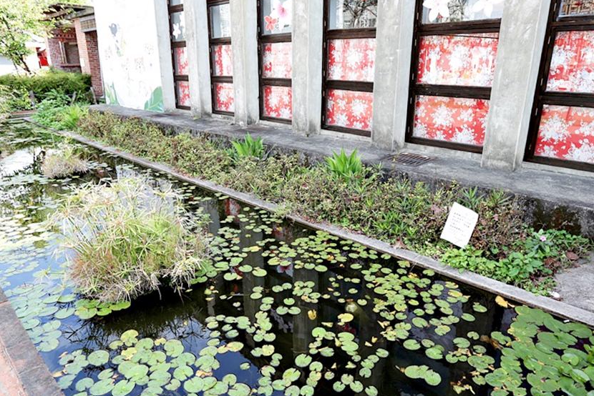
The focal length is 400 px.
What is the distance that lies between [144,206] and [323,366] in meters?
2.35

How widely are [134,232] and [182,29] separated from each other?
336 inches

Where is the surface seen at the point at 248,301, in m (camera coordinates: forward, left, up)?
(3.43, 0.41, -0.89)

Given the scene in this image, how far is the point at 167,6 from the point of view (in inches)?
415

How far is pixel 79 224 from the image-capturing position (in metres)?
3.57

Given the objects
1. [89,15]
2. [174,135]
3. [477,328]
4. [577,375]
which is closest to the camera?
[577,375]

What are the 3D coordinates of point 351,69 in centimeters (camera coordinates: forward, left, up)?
(670, -93, 219)

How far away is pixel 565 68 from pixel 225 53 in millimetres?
6976

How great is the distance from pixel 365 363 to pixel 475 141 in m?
3.87

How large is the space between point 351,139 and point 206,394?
16.9ft

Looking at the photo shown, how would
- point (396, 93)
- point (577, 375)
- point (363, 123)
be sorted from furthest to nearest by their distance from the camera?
1. point (363, 123)
2. point (396, 93)
3. point (577, 375)

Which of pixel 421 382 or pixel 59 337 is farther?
pixel 59 337

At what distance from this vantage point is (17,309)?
3.35 metres

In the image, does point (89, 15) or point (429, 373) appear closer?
point (429, 373)

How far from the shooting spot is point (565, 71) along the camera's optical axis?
4.55 m

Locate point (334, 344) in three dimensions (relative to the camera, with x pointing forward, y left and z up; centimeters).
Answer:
(286, -28, -106)

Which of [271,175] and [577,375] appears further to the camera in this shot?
[271,175]

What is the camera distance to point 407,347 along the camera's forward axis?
281 centimetres

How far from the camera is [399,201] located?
455 cm

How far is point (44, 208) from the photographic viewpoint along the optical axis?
567cm

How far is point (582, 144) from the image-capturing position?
14.9ft

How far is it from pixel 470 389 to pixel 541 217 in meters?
2.32

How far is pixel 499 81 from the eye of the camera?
15.2ft
